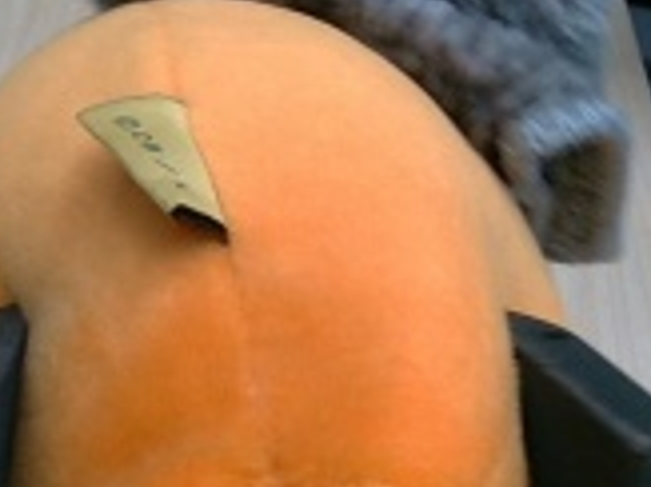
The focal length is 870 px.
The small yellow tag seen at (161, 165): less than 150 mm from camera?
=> yes
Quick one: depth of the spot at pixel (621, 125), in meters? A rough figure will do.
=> The distance between the lens and the spot at pixel (621, 125) is 0.13 m.
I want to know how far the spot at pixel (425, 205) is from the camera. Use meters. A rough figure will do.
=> Relative to the camera, the spot at pixel (425, 205) sits at a depth of 0.09 m.
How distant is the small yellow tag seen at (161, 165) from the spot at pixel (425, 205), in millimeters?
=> The distance from the spot at pixel (425, 205) to the small yellow tag seen at (161, 165) is 26 mm.
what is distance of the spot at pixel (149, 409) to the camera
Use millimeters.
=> The z-distance from the camera to the spot at pixel (149, 409) is 76 mm.
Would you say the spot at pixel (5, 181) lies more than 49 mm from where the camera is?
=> yes
